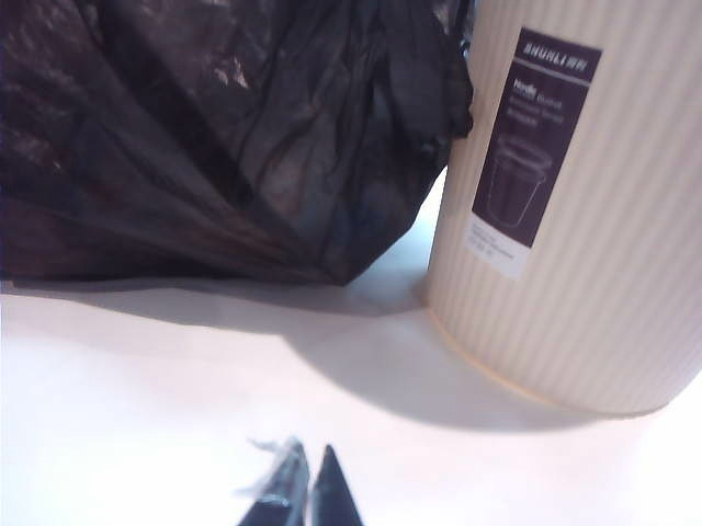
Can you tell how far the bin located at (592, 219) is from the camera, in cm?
about 23.6 centimetres
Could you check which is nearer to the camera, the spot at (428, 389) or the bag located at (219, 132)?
the bag located at (219, 132)
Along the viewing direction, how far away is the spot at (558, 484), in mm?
about 258 millimetres
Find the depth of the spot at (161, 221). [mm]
about 294 millimetres
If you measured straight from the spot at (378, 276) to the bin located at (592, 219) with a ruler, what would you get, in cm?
about 18.7 centimetres
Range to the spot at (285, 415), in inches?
about 10.6 inches
